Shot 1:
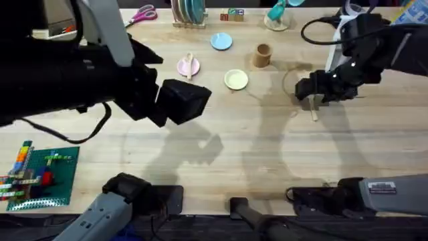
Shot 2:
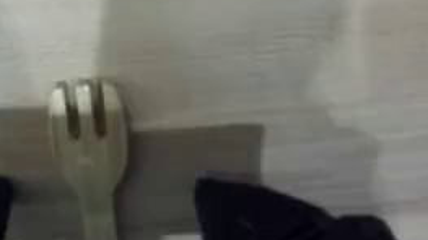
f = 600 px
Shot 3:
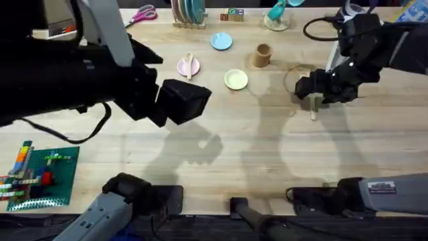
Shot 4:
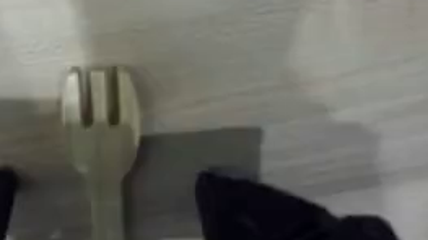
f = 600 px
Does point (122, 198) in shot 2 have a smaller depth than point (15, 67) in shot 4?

No.

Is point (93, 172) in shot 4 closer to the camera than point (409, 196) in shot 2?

Yes.

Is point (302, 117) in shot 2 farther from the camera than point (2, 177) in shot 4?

Yes.

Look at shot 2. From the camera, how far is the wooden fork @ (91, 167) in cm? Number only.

19.4

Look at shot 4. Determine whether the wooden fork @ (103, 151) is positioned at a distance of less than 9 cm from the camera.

No.

